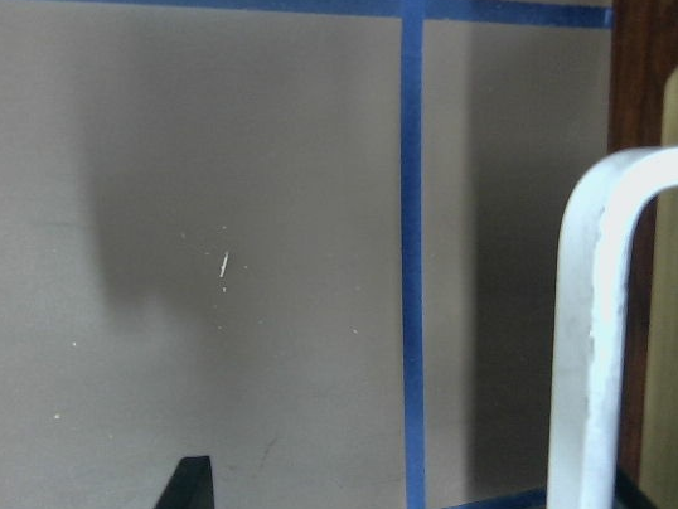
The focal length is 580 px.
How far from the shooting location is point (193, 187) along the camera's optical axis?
0.24 metres

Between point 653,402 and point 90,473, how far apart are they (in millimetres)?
223

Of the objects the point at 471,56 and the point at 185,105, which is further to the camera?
the point at 471,56

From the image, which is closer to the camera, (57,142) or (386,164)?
(57,142)

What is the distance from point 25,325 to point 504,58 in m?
0.23

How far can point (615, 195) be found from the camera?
153 millimetres

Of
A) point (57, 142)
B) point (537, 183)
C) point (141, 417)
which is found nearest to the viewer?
point (57, 142)

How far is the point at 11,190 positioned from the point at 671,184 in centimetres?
22.0

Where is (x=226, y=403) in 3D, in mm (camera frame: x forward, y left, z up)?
(253, 49, -65)

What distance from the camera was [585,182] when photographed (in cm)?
16.5

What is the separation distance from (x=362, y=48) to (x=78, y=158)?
0.12 metres

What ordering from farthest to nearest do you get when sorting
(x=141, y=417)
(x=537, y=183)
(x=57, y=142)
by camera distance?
(x=537, y=183) → (x=141, y=417) → (x=57, y=142)

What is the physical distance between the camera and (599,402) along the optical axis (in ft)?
0.46

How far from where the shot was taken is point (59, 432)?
234 millimetres

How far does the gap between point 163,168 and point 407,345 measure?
0.13 metres

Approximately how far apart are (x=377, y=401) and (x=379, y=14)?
17.2 cm

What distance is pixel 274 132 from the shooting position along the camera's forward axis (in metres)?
0.24

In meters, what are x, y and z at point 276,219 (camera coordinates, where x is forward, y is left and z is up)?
(0.248, 0.026, 0.015)

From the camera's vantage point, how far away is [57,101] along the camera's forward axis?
8.59 inches

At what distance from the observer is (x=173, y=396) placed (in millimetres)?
245

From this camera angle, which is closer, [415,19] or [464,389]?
[415,19]

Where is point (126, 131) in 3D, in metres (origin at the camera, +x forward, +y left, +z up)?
(0.227, 0.082, 0.048)

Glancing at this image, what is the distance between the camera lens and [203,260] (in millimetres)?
242
